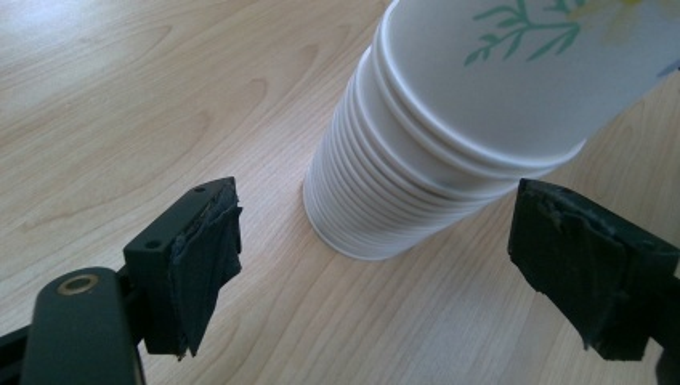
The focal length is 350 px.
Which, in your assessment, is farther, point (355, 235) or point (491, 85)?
point (355, 235)

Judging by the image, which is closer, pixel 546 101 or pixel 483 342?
pixel 546 101

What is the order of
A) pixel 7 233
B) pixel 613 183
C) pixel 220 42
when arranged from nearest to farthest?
pixel 7 233, pixel 220 42, pixel 613 183

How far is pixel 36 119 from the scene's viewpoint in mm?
167

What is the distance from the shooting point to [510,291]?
20.6 cm

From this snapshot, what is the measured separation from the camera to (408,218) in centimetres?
13.5

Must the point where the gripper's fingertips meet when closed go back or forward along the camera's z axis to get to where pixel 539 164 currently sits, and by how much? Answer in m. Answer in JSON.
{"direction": "back", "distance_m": 0.017}

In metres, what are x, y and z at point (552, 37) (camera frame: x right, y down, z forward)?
(0.043, -0.031, 0.069)

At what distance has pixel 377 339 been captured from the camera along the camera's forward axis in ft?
0.566

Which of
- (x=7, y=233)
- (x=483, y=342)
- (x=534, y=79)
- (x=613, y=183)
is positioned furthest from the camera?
(x=613, y=183)

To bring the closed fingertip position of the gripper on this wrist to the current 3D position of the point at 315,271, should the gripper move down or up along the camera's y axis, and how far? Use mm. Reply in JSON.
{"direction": "down", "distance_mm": 38}

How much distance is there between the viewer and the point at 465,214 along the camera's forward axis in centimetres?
13.6

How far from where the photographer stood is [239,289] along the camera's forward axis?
16.4 cm

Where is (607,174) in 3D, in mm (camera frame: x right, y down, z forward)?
(212, -15, 274)

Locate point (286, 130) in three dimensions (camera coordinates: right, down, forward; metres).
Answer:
(-0.032, -0.037, 0.205)

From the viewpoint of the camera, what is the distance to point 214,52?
0.697ft

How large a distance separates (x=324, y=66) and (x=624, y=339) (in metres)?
0.211

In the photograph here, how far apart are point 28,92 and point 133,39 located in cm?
6.0

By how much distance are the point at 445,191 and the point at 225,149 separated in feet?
0.410

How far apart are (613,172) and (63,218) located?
366 mm

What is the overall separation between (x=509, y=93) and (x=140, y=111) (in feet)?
0.589

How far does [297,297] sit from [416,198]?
0.084 metres

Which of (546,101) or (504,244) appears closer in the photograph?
(546,101)

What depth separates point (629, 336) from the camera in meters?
0.068

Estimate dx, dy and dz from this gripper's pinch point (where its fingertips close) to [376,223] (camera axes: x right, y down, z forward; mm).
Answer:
(5, 11, 34)

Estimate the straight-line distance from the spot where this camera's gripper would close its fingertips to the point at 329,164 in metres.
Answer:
0.042

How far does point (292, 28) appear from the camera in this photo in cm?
23.9
